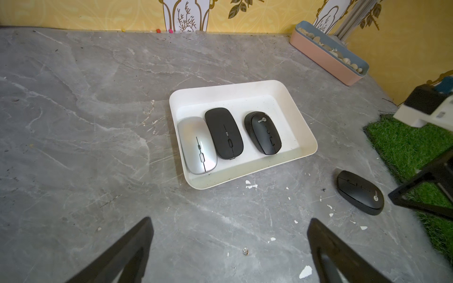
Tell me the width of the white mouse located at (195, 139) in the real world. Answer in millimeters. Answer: 56
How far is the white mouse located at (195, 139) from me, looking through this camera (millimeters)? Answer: 286
